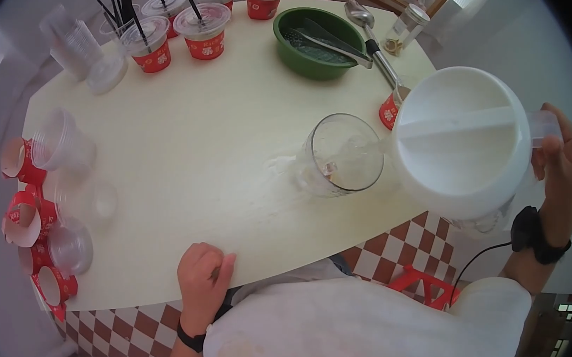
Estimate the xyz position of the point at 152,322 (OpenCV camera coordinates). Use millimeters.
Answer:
(-629, 677, 708)

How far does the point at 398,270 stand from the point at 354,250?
37.1 centimetres

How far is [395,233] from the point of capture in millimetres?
1170

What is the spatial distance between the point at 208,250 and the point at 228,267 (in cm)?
3.3

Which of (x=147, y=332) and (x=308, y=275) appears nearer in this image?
(x=308, y=275)

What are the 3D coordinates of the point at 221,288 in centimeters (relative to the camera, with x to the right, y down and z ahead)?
(-8.0, 13.9, 24.0)

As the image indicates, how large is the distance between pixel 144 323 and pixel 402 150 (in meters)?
1.24

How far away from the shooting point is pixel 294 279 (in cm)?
34.9

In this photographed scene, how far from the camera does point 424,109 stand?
0.491 ft

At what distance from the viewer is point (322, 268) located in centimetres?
37.8

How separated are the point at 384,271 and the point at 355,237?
1.01m

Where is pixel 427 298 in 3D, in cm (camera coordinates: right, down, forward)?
(89.0, 71.5, 96.5)

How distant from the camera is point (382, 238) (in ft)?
3.74

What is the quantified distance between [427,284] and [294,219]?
46.85 inches

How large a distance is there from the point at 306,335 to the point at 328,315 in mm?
35

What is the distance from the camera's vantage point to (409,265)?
3.758 ft

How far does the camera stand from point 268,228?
31.2 cm

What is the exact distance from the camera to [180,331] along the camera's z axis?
23.3 cm

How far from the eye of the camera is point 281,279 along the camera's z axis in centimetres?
35.4
